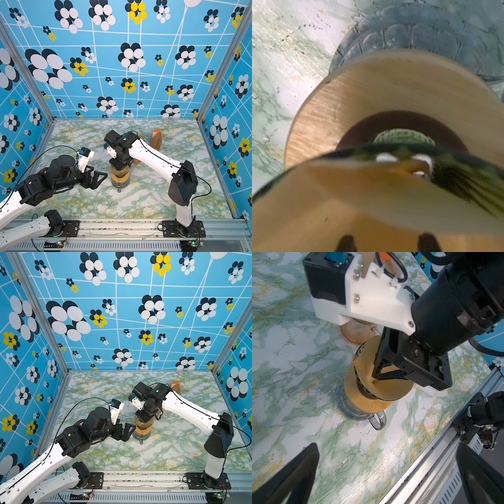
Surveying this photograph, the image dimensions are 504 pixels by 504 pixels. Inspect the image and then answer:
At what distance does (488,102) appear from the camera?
0.420ft

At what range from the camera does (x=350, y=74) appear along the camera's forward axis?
131 millimetres

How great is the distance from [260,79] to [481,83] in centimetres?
18.3

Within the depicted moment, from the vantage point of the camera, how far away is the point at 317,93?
0.136m

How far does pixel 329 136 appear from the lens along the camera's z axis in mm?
143

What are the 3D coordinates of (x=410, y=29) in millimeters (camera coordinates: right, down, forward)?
(23, -62, 224)

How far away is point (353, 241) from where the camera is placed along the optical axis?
0.308 ft

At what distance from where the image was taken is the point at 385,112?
0.444ft

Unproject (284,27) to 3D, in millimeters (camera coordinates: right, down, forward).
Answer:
(-65, -67, 239)

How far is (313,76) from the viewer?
0.822 feet

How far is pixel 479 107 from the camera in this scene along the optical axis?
0.129 metres

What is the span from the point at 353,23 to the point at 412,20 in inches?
1.61

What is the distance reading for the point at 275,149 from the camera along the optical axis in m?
0.280

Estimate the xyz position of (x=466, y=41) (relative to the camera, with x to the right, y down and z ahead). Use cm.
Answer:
(6.0, -5.4, 22.4)

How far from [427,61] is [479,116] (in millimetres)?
28
